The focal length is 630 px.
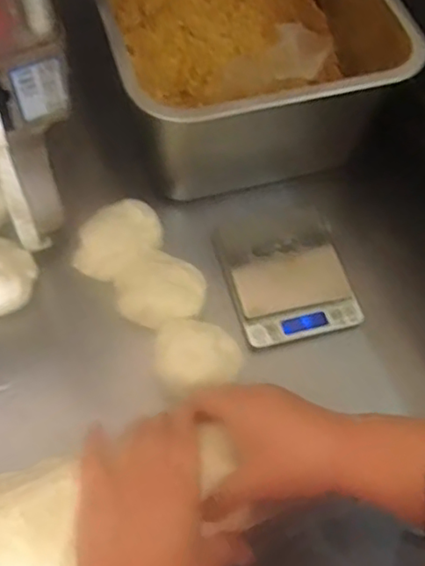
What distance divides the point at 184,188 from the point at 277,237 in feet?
0.326

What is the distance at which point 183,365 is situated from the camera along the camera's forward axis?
49.5 centimetres

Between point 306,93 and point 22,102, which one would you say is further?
point 306,93

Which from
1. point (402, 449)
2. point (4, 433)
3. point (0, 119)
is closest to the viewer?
point (402, 449)

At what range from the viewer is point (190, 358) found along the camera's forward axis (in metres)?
0.499

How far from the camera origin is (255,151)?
1.984ft

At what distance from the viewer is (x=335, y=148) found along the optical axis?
0.623 meters

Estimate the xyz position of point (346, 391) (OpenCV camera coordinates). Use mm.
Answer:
(116, 94, 557)

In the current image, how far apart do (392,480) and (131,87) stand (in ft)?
1.104

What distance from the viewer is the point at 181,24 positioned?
632 millimetres

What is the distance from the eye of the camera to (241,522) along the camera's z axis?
45.8cm

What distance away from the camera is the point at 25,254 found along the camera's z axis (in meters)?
0.550

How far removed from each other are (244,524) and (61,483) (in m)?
0.132

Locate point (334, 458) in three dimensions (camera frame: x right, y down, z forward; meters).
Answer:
(0.076, 0.108, 0.401)

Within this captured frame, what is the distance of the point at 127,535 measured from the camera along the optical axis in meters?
0.400

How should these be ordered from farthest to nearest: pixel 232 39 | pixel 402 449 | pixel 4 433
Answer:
pixel 4 433
pixel 232 39
pixel 402 449

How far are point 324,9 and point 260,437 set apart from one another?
0.461 metres

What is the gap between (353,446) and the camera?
396 mm

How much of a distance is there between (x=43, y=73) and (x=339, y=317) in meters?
0.321

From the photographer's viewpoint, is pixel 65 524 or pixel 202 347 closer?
pixel 65 524

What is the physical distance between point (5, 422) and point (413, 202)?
572mm

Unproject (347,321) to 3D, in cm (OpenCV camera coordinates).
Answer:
(11.8, 3.3, 55.8)

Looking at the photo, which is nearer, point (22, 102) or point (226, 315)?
point (22, 102)
